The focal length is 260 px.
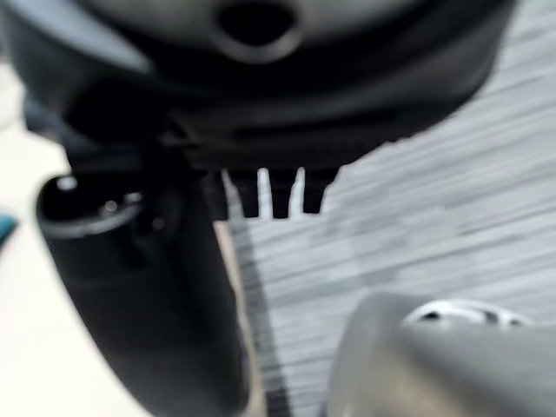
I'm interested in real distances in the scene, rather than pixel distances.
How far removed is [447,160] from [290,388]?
26.79 inches

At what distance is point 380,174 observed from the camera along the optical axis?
69.1cm

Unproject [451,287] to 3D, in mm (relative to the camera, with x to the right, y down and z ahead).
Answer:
(387, 156, 585)

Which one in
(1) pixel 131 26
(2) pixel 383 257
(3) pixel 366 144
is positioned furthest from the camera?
(2) pixel 383 257

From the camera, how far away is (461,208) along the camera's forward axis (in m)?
0.609

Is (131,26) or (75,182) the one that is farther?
(75,182)

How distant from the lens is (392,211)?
662 millimetres

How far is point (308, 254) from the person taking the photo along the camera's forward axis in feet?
2.340

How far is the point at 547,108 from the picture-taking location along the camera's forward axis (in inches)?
23.14

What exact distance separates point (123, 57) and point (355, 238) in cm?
68.2

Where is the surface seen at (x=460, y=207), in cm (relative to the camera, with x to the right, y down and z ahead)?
(42.4, -2.3, 61.0)

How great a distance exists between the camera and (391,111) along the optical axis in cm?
5.4

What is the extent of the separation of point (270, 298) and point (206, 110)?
712mm

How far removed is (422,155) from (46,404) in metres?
0.839

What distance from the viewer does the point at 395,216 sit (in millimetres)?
657

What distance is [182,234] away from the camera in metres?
0.072

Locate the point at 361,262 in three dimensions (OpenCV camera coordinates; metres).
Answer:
(0.214, 0.116, 0.663)

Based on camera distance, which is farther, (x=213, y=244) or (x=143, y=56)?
(x=213, y=244)

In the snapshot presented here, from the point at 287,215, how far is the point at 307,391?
0.654 m

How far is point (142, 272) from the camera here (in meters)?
0.069

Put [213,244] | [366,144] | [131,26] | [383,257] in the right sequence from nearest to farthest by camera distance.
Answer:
[131,26] → [366,144] → [213,244] → [383,257]

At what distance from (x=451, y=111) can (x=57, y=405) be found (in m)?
0.483

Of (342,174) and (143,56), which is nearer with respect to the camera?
(143,56)
